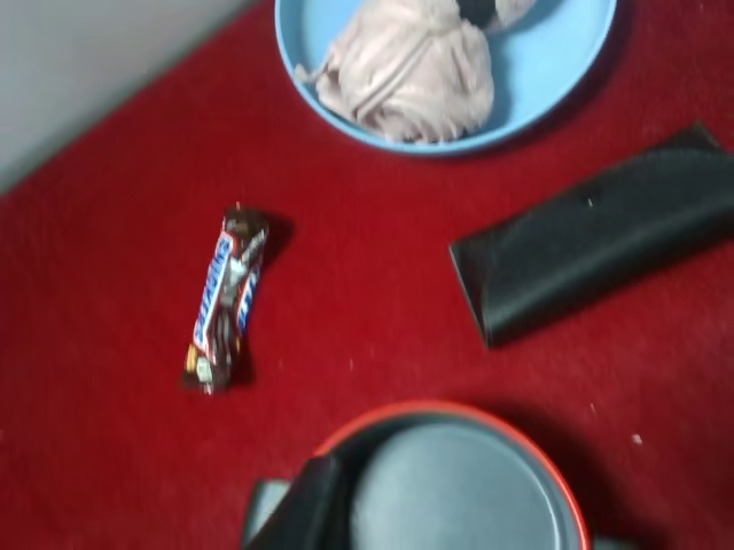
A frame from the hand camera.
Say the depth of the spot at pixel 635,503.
14.6 inches

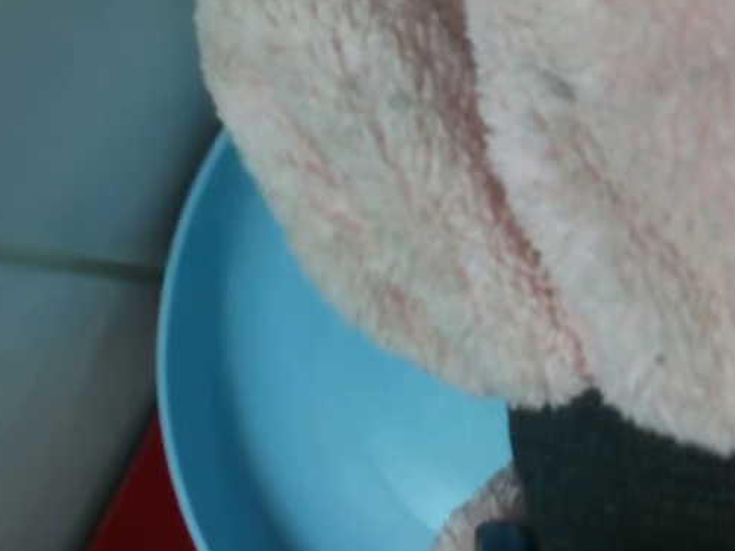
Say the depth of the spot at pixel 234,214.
10.5 inches

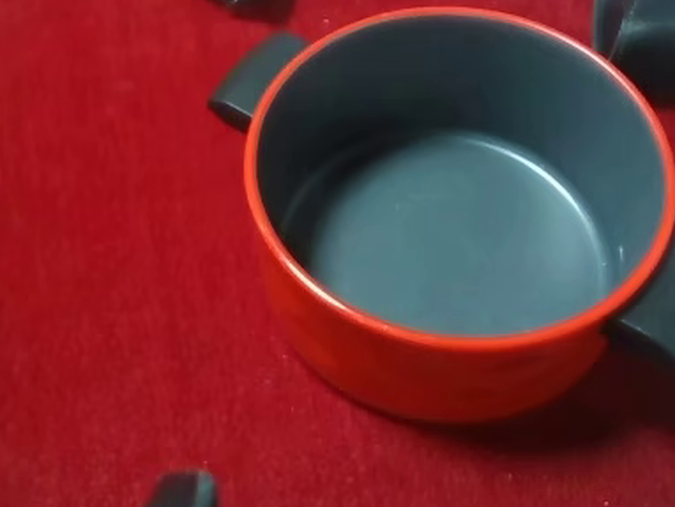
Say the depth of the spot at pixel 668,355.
13.1 inches

